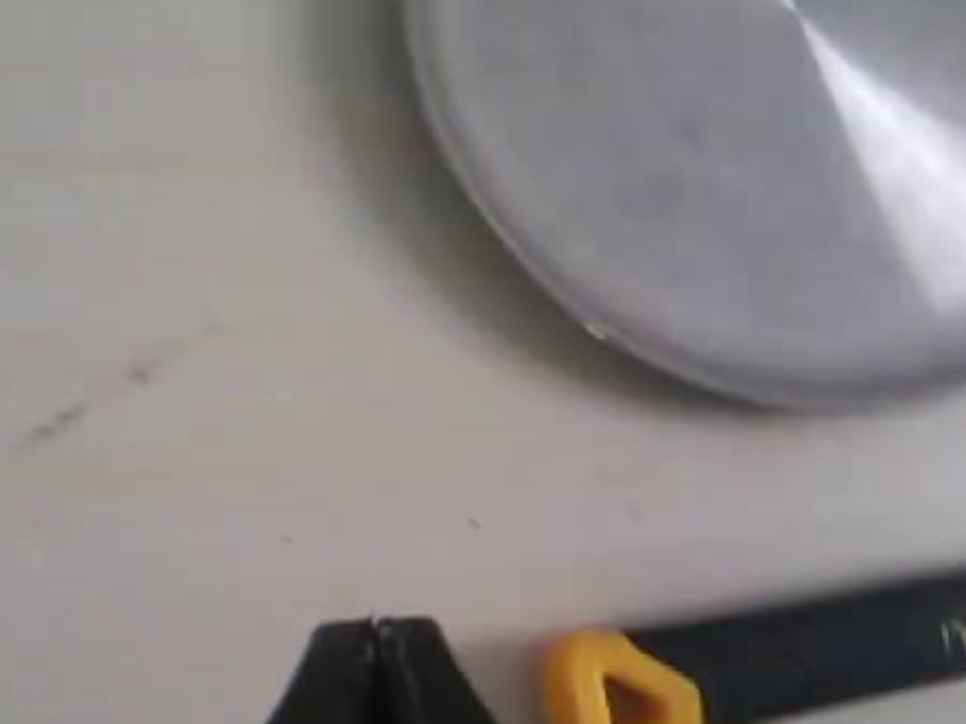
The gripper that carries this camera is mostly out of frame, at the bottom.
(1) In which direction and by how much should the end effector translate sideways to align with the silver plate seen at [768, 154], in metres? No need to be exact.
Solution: 0.12 m right
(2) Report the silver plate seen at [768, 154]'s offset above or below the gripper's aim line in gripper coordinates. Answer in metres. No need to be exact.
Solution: 0.03 m up
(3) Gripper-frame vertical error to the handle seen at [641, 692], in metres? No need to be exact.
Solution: 0.09 m down
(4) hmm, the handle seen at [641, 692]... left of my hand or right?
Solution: right
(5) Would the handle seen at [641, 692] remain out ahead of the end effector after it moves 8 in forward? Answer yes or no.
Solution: no
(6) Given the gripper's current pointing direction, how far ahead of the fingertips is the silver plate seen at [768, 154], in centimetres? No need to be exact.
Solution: 23 cm
